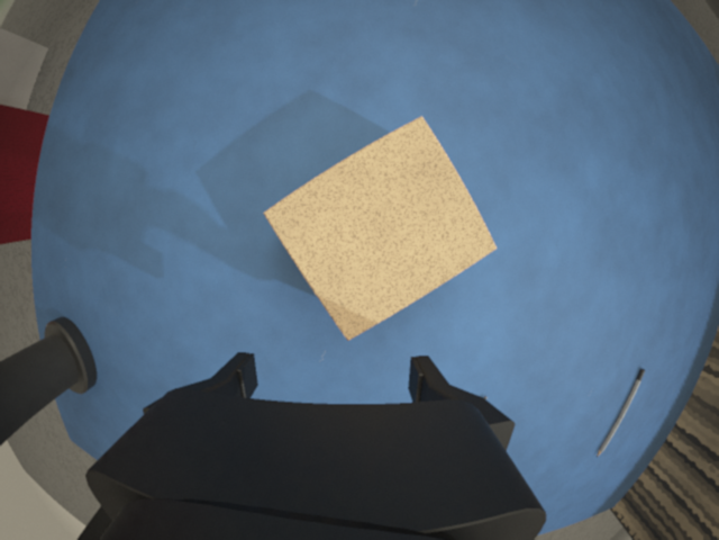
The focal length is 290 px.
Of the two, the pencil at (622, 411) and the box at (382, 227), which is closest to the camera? box
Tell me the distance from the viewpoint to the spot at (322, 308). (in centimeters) 19.5
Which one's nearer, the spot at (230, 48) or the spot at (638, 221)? spot at (230, 48)
